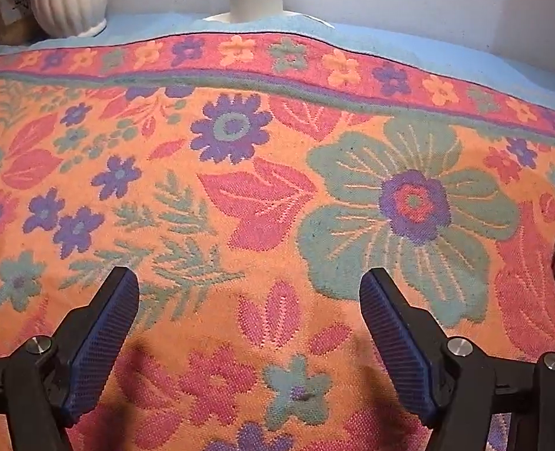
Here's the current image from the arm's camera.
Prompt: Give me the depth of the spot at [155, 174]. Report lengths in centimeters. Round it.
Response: approx. 19 cm

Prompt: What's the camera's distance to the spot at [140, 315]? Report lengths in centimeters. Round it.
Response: approx. 14 cm

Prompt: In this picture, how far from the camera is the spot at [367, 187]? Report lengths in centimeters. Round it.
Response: approx. 18 cm

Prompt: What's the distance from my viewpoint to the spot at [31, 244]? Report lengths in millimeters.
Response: approx. 159 mm

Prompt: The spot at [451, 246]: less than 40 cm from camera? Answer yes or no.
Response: yes

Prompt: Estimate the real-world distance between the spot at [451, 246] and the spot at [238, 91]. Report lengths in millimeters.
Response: approx. 159 mm

